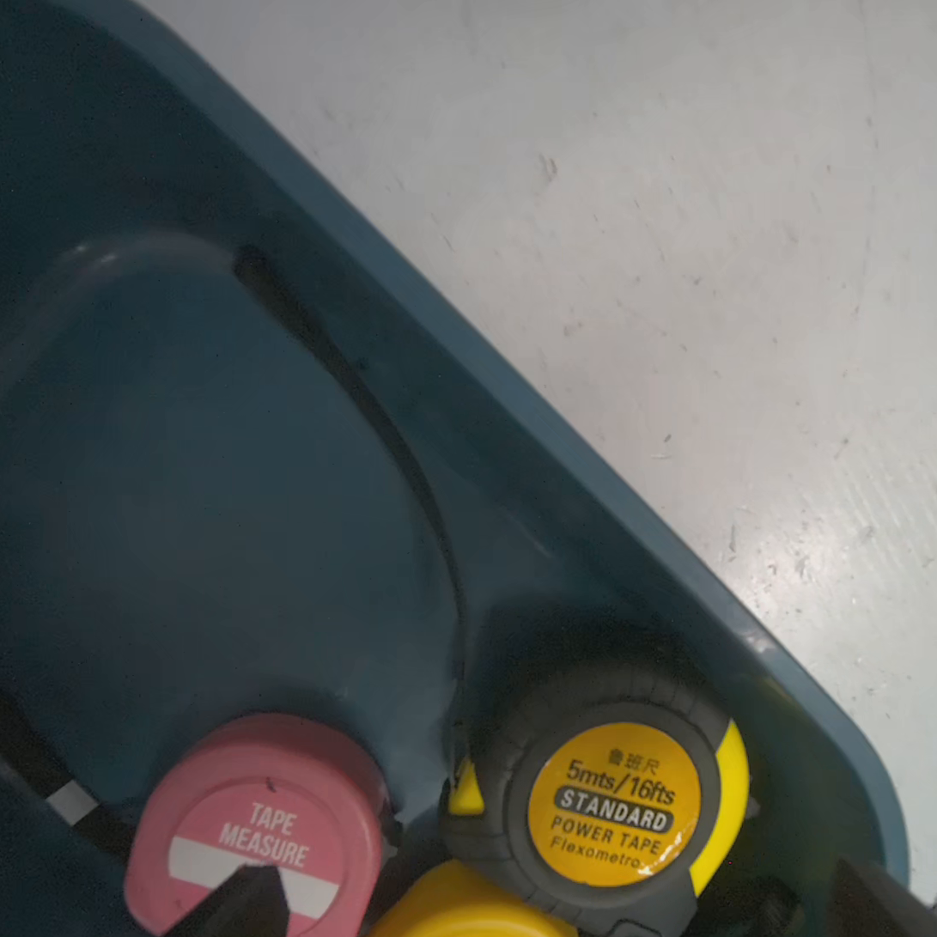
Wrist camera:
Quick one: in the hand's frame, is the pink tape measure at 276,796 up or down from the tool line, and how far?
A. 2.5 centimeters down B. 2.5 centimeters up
A. 2.5 centimeters down
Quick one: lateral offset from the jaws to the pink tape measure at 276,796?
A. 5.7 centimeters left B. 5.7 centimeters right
A. 5.7 centimeters left
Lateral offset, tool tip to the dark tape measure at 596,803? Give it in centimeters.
1.8 centimeters right
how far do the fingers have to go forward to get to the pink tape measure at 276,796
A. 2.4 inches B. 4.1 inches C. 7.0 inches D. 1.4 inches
D. 1.4 inches
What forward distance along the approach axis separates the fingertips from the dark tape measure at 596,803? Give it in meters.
0.028 meters
